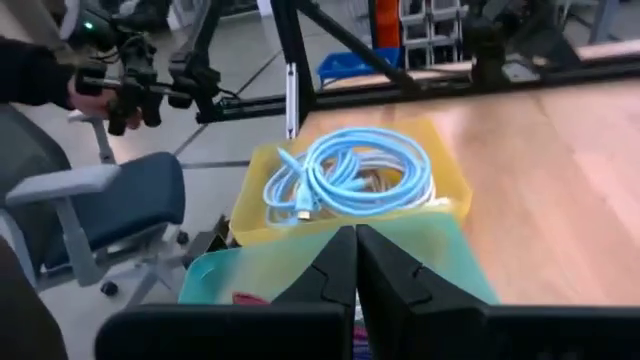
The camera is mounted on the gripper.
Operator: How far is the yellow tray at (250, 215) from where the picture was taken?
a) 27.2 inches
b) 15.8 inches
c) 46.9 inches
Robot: b) 15.8 inches
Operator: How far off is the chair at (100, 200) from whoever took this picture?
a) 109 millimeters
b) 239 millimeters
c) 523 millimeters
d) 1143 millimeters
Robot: d) 1143 millimeters
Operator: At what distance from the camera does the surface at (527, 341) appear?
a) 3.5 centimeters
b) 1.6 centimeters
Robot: a) 3.5 centimeters
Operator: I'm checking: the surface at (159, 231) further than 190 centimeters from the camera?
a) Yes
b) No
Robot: b) No
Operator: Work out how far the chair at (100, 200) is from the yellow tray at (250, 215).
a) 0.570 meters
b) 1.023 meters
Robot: b) 1.023 meters
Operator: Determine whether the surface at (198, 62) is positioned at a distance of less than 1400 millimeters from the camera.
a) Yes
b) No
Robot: a) Yes
